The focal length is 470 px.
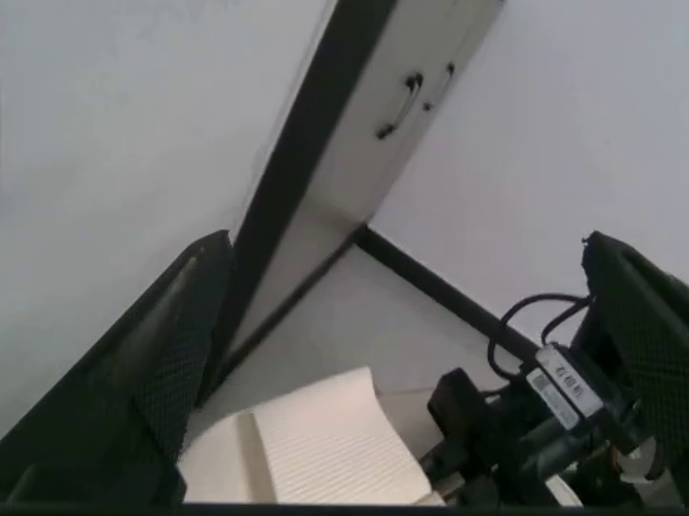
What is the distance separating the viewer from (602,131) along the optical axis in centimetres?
80.4

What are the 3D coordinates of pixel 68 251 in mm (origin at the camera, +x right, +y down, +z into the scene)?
(-112, -2, 193)

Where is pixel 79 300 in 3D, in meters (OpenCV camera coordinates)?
(-0.120, 0.019, 0.215)

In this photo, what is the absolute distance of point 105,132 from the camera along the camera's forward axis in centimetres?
18.6

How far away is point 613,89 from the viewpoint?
768 millimetres

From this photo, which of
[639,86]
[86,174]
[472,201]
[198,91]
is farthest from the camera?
[472,201]

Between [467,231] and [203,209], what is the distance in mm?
769

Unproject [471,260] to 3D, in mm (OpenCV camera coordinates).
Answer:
(281, 5, 1001)

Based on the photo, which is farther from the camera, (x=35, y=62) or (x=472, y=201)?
(x=472, y=201)

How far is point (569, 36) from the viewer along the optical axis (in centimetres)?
75.4

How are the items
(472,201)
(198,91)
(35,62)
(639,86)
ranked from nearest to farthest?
(35,62) < (198,91) < (639,86) < (472,201)

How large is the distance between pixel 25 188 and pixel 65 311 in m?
0.069

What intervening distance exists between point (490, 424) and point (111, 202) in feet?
0.768

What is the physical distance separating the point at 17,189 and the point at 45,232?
0.023 metres

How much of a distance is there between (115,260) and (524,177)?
2.706 ft

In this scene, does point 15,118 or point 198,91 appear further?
point 198,91

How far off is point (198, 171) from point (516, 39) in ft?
2.359

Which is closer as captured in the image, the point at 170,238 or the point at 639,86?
the point at 170,238

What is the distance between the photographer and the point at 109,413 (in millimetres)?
74

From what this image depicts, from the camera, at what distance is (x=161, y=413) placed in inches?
3.42

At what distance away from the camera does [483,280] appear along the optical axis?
101.2 cm

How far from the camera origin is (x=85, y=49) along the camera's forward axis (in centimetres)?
16.3

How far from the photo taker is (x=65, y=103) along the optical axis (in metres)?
0.163
